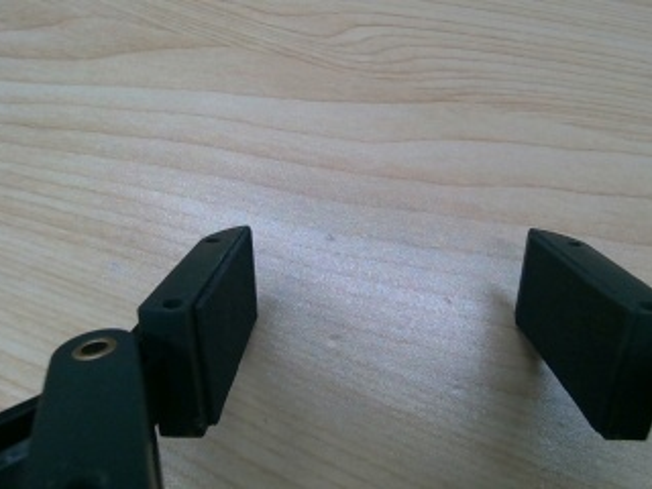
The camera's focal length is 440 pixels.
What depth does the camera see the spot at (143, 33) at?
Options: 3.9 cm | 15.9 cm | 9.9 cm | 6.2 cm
15.9 cm
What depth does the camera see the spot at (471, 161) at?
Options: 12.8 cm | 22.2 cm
12.8 cm
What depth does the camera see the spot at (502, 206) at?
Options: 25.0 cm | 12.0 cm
12.0 cm
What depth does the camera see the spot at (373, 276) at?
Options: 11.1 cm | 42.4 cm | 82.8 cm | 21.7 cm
11.1 cm
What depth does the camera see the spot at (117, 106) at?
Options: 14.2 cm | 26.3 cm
14.2 cm
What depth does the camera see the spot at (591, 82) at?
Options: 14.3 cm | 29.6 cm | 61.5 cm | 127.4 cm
14.3 cm
